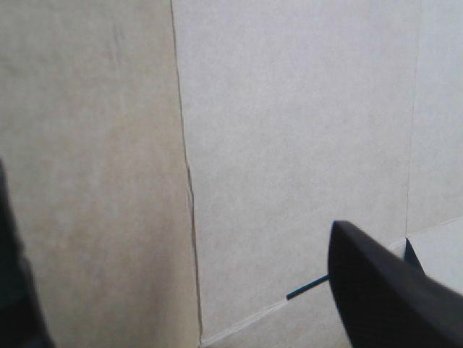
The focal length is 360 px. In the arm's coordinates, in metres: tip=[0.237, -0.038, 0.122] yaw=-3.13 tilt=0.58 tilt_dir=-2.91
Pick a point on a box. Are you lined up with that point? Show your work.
Box: at (289, 145)
Where the gripper would land: (174, 207)
Offset right in the picture ≈ 0.073 m
Offset up in the picture ≈ 0.017 m
Picture right, in the arm's axes = (cos(yaw), sin(yaw)) = (cos(-3.13), sin(-3.13)) = (-1.000, -0.012)
Picture up, in the arm's axes = (-sin(yaw), cos(yaw)) = (0.012, -1.000)
Move = offset right * picture right + offset up * picture up = 0.073 * (-1.000, -0.012) + 0.017 * (0.012, -1.000) = (-0.073, -0.018) m
New position = tip + move = (0.237, -0.038) + (-0.073, -0.018) = (0.164, -0.056) m
Distance to move = sqrt((-0.073)^2 + (-0.018)^2) = 0.075 m
Lined up (within 0.02 m)? 0.075 >= 0.02, so no
